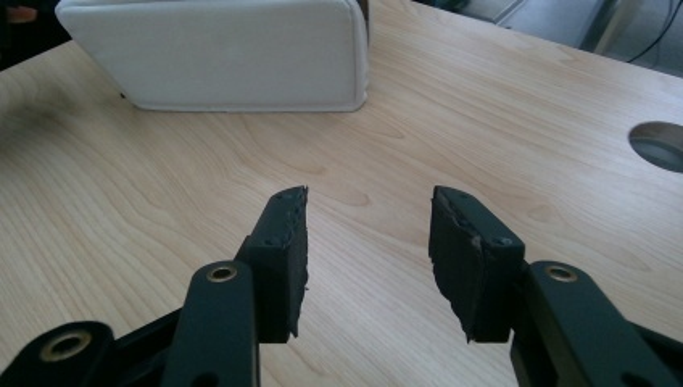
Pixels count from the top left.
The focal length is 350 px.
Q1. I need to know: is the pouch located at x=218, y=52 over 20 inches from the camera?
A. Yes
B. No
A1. B

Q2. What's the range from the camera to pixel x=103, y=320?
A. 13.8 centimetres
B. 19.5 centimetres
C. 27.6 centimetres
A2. B

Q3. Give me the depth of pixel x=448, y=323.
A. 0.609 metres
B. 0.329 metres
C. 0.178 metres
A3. C

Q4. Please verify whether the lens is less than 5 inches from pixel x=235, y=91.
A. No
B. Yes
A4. A

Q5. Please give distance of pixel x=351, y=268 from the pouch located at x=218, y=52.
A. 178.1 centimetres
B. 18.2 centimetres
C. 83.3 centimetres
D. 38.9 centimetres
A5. B

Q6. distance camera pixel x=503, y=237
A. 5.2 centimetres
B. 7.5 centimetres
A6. B

